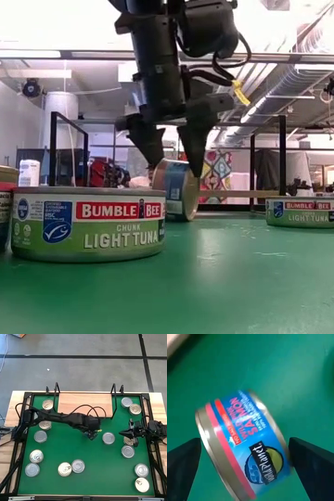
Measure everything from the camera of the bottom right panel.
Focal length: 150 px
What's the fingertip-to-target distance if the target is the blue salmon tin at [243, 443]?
1.1 inches
